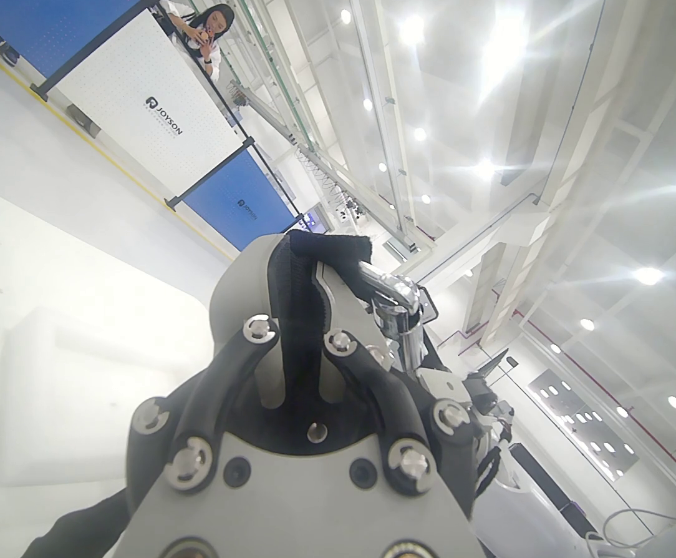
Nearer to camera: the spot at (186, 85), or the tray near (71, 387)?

the tray near (71, 387)

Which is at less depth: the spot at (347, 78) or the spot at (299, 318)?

the spot at (299, 318)

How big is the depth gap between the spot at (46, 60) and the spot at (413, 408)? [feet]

5.6 feet

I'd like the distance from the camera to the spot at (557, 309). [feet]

19.0 feet

